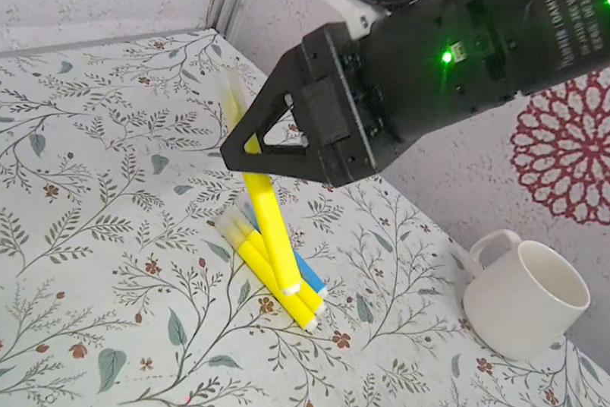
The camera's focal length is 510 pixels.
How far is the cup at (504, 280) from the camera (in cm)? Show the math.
Real span ≈ 13.3 cm
Edge pixels: (471, 247), (560, 336)
Span in pixels = √((560 − 471)² + (336 − 247)²) = 126 px
Depth = focal length × real span / span in pixels = 510 × 13.3 / 126 = 53.8 cm
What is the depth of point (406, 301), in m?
0.526
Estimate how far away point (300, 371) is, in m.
0.421
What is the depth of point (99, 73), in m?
0.589
